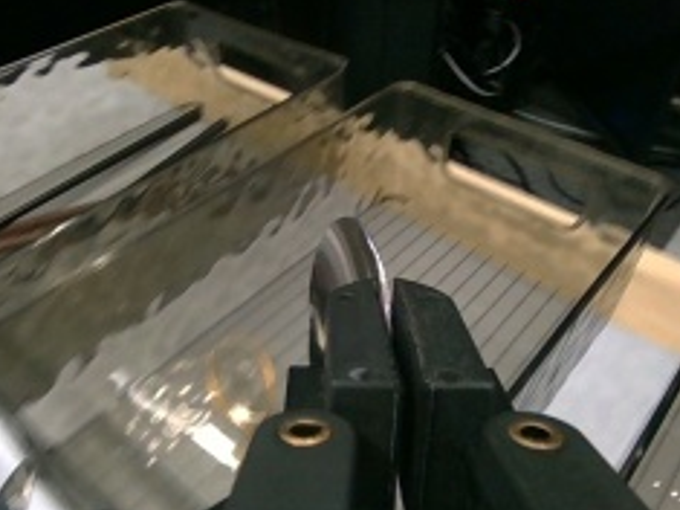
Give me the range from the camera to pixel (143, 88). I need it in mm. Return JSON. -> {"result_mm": 450}
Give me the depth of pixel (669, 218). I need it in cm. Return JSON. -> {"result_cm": 150.2}
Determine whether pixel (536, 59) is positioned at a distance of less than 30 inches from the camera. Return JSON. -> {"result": false}
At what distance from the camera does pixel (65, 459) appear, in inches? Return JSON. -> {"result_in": 10.2}
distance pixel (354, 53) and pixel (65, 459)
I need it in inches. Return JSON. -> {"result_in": 52.1}
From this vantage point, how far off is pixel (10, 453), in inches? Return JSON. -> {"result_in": 10.2}
